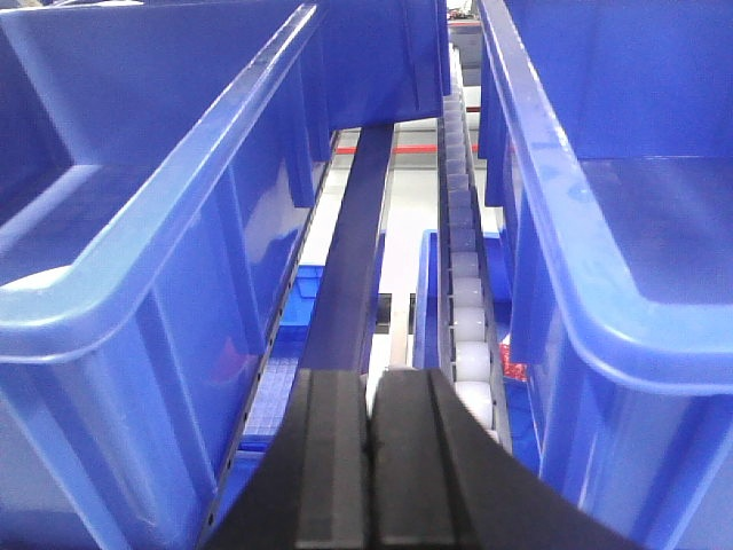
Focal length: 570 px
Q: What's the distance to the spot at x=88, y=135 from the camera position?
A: Estimated at 63.7 cm.
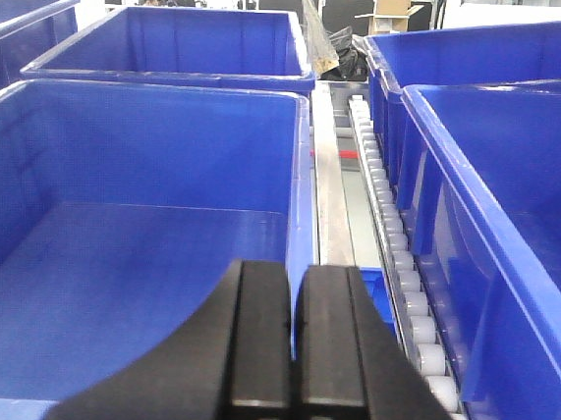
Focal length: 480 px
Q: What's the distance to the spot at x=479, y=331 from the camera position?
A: Estimated at 35.9 cm.
